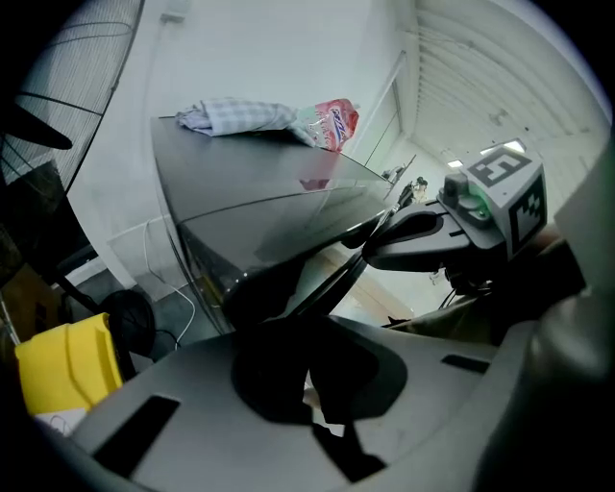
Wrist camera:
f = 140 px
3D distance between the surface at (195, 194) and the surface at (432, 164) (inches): 214.8
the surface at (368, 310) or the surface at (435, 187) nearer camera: surface at (368, 310)
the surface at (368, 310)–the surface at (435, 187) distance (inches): 171.7
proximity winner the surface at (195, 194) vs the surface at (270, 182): surface at (195, 194)
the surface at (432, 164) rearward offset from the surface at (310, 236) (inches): 124.4
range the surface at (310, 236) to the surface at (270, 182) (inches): 2.3
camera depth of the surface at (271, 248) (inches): 2.3
